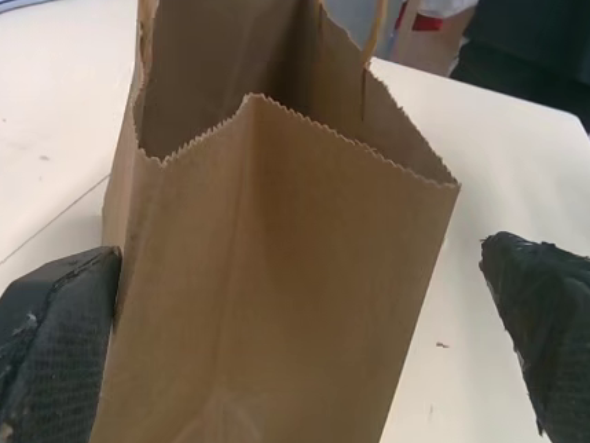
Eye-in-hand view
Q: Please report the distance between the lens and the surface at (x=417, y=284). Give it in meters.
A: Estimated at 0.116 m.
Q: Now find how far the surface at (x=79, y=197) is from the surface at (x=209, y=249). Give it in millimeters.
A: My estimate is 235 mm.
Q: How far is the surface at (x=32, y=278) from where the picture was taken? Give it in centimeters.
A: Maybe 7.6 cm.
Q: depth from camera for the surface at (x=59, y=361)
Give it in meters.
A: 0.068 m or so.
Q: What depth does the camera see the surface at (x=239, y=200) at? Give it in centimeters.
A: Somewhere near 11.9 cm.
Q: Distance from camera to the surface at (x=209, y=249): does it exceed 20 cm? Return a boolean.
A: false
